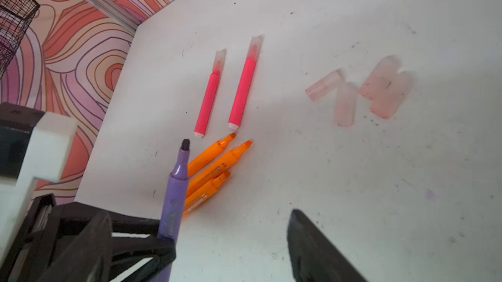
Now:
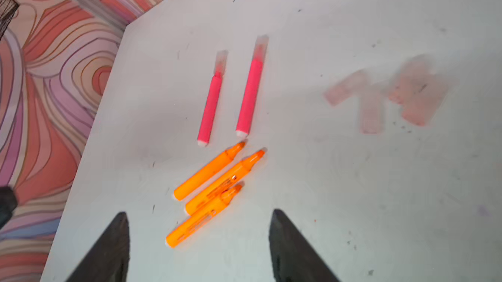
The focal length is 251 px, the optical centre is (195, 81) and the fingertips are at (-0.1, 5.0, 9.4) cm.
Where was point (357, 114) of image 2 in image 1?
[333, 109]
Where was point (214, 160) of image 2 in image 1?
[208, 150]
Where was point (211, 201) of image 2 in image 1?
[204, 186]
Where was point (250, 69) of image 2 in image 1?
[244, 66]
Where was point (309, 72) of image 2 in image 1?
[296, 70]
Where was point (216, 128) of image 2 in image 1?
[212, 121]
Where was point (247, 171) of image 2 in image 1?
[236, 160]
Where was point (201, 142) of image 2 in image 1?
[197, 134]
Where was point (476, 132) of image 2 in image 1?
[432, 124]
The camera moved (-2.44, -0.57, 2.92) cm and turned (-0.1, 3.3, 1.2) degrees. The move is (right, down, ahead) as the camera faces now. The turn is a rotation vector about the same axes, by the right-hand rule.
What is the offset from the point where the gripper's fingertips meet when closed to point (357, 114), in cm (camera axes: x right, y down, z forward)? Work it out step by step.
Same point in image 1: (333, 109)
Lens distortion: small
Corrected for the turn = (333, 109) rotated by (0.1, -3.3, -1.2) degrees = (315, 105)
Shift in x = 315 - 357 = -42 px
Pixels from centre = 315 - 195 = 120 px
Depth = (focal length * move right - pixels from centre * move ahead) / shift = (251 * (-2.44) - 120 * 2.92) / (-42) = (-612.44 - 350.4) / (-42) = -962.84 / (-42) = 22.9 cm
Right of the camera ≈ 14.9 cm
Down from the camera ≈ 2.8 cm
Offset = (right, down, depth) - fingertips = (14.9, 2.8, 22.9) - (-0.1, 5.0, 9.4) = (15.0, -2.2, 13.5) cm
If I closed now, would that point be between the fingertips? no
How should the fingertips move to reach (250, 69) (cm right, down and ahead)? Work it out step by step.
Same point in image 1: (244, 66)
Lens distortion: small
Corrected for the turn = (244, 66) rotated by (0.1, -3.3, -1.2) degrees = (229, 65)
Shift in x = 229 - 250 = -21 px
Pixels from centre = 229 - 195 = 34 px
Depth = (focal length * move right - pixels from centre * move ahead) / shift = (251 * (-2.44) - 34 * 2.92) / (-21) = (-612.44 - 99.28) / (-21) = -711.72 / (-21) = 33.9 cm
Right of the camera = (x - centre x) * depth / focal length = (250 - 195) * 33.9 / 251 = 7.4 cm
Down from the camera = (y - centre y) * depth / focal length = (69 - 81) * 33.9 / 251 = -1.6 cm
Offset = (right, down, depth) - fingertips = (7.4, -1.6, 33.9) - (-0.1, 5.0, 9.4) = (7.5, -6.6, 24.5) cm
If I closed now, would that point be between the fingertips? no
